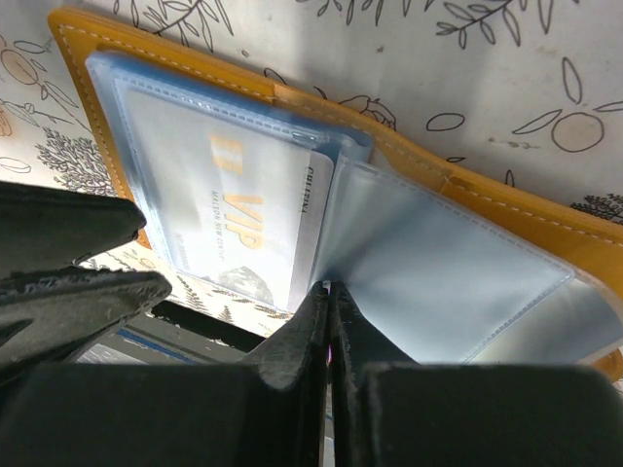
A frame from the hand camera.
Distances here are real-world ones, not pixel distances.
Going straight from the spot at (379, 54) to the spot at (158, 441) covers 7.8 centimetres.
Of the spot at (43, 79) and the spot at (563, 91), the one nearer the lens is the spot at (563, 91).
Between the spot at (379, 54) and the spot at (158, 441), the one that lies farther from the camera is the spot at (379, 54).
The Euclidean distance from the spot at (55, 224) to the spot at (563, 91) measures 13.2 centimetres.
